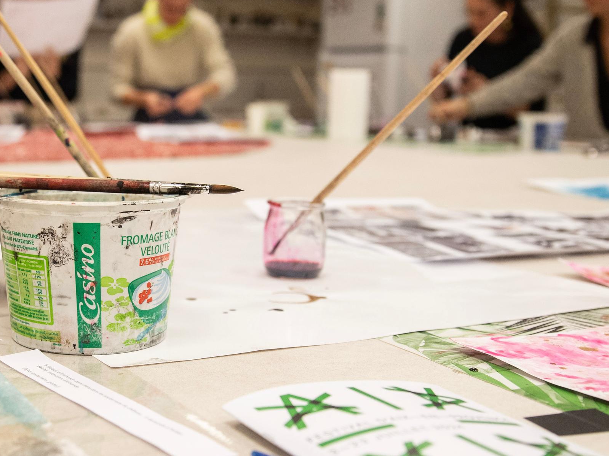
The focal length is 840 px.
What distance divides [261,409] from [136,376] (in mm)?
122

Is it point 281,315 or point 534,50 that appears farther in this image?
point 534,50

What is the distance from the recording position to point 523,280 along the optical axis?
3.07ft

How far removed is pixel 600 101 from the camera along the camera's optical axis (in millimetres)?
3035

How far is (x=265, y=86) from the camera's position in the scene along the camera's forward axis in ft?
24.2

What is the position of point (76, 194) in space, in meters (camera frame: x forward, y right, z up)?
(0.68, -0.19, 0.03)

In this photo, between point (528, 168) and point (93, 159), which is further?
point (528, 168)

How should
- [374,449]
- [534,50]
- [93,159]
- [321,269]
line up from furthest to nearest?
1. [534,50]
2. [321,269]
3. [93,159]
4. [374,449]

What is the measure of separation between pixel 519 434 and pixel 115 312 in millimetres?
290

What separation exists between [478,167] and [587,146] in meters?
0.70

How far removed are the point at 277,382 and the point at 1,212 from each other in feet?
0.78

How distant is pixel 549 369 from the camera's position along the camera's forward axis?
25.2 inches

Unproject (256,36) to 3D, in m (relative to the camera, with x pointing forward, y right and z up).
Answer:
(7.21, -0.43, 1.60)

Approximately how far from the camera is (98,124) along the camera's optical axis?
120 inches

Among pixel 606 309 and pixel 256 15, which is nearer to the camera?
pixel 606 309

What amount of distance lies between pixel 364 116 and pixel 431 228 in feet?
5.17

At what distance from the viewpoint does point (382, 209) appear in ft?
4.47

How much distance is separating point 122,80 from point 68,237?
314 centimetres

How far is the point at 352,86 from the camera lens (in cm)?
270

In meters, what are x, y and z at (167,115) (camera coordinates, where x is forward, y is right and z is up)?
(3.28, -0.54, 0.44)

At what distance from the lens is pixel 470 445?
458mm

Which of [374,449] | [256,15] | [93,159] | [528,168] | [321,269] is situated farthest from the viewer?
[256,15]

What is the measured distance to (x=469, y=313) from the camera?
2.61ft
